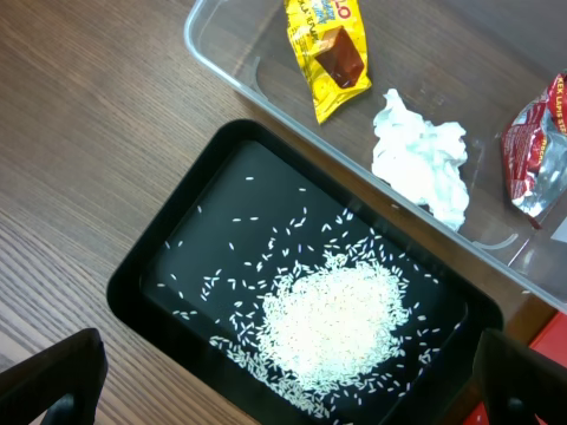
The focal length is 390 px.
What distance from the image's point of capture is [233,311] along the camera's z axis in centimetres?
33.6

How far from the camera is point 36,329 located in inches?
13.63

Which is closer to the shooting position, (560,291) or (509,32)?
(560,291)

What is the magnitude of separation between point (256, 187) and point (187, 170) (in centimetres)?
6.3

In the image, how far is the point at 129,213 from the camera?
13.34 inches

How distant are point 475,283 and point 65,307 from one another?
1.187 ft

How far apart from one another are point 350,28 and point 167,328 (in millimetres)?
285

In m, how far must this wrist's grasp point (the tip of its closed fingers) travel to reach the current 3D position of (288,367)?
0.262

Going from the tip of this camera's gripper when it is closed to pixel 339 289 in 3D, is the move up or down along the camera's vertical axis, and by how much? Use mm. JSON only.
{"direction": "down", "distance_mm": 33}

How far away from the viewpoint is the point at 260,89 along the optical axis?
33.0 cm

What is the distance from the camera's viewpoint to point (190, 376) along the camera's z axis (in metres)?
0.342

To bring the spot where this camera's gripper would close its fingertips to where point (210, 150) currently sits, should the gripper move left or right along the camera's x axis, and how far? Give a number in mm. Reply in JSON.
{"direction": "left", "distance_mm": 62}

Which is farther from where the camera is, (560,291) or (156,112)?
(156,112)

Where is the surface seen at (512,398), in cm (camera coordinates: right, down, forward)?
(4.9, 4.0, 8.0)

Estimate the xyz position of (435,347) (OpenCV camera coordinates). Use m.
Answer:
(0.133, 0.118, 0.329)

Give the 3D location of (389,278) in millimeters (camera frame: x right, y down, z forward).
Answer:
(91, 57, 328)

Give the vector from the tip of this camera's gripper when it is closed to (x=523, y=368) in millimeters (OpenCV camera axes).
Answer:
(46, -3, -21)

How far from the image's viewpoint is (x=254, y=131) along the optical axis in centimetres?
32.7

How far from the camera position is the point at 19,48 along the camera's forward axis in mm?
340

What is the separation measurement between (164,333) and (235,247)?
96mm

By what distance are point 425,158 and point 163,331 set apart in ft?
0.855

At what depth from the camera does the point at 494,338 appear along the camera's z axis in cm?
8.6

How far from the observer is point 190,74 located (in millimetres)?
333

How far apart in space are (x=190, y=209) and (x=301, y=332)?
0.144 meters

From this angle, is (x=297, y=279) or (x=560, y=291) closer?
(x=560, y=291)
